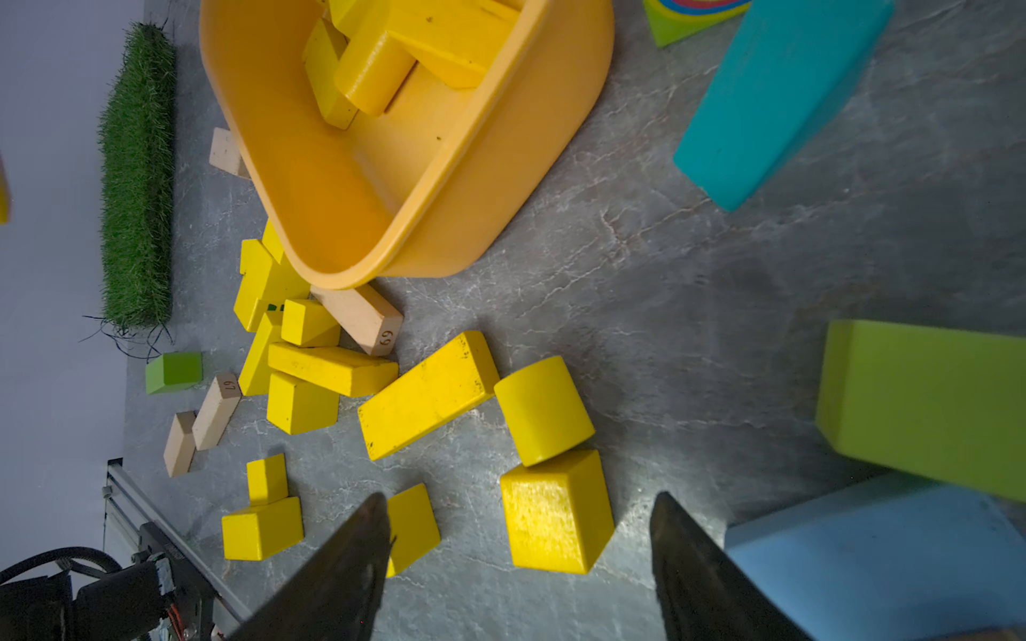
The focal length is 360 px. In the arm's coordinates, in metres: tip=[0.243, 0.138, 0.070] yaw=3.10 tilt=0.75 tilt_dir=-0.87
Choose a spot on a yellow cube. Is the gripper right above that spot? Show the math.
Yellow cube: pixel (539, 399)
Where the gripper would land: (568, 476)
Error right in the image ≈ -0.012 m
Error up in the image ≈ 0.024 m
Image right, in the arm's axes = (cos(yaw), sin(yaw)) = (cos(3.10), sin(3.10)) = (-0.999, 0.042)
Image up, in the arm's axes = (-sin(yaw), cos(yaw)) = (-0.042, -0.999)
Move = error right × image right + error up × image up = -0.012 × (-0.999, 0.042) + 0.024 × (-0.042, -0.999) = (0.011, -0.024) m
New position = tip + move = (0.243, 0.138) + (0.011, -0.024) = (0.254, 0.114) m
Length of the move = √(0.011² + (-0.024)²) = 0.026 m
Lined up (within 0.02 m)? 0.026 ≥ 0.02, so no
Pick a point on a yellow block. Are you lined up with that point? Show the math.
Yellow block: pixel (447, 385)
Where the gripper would land: (568, 476)
Error right in the image ≈ -0.067 m
Error up in the image ≈ 0.022 m
Image right, in the arm's axes = (cos(yaw), sin(yaw)) = (cos(3.10), sin(3.10)) = (-0.999, 0.042)
Image up, in the arm's axes = (-sin(yaw), cos(yaw)) = (-0.042, -0.999)
Move = error right × image right + error up × image up = -0.067 × (-0.999, 0.042) + 0.022 × (-0.042, -0.999) = (0.066, -0.025) m
New position = tip + move = (0.243, 0.138) + (0.066, -0.025) = (0.309, 0.113) m
Length of the move = √(0.066² + (-0.025)²) = 0.071 m
Lined up (within 0.02 m)? 0.071 ≥ 0.02, so no
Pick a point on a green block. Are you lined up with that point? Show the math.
Green block: pixel (920, 408)
Where the gripper would land: (568, 476)
Error right in the image ≈ 0.084 m
Error up in the image ≈ 0.031 m
Image right, in the arm's axes = (cos(yaw), sin(yaw)) = (cos(3.10), sin(3.10)) = (-0.999, 0.042)
Image up, in the arm's axes = (-sin(yaw), cos(yaw)) = (-0.042, -0.999)
Move = error right × image right + error up × image up = 0.084 × (-0.999, 0.042) + 0.031 × (-0.042, -0.999) = (-0.085, -0.027) m
New position = tip + move = (0.243, 0.138) + (-0.085, -0.027) = (0.158, 0.111) m
Length of the move = √((-0.085)² + (-0.027)²) = 0.089 m
Lined up (within 0.02 m)? 0.089 ≥ 0.02, so no
